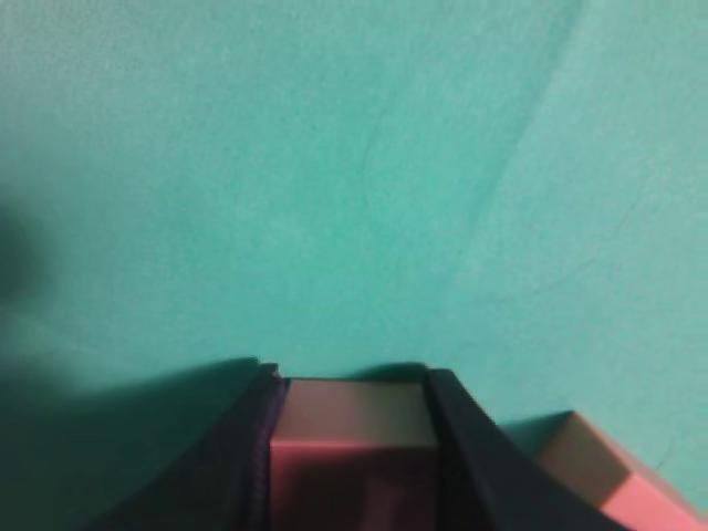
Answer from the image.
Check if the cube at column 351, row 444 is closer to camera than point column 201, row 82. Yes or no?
Yes.
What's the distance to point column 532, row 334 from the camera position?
I'd say 12.7 cm.
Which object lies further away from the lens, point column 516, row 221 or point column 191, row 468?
That's point column 516, row 221.
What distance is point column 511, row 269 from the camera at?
That's 12.5 cm.
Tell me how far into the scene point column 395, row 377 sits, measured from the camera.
About 12.9 cm.
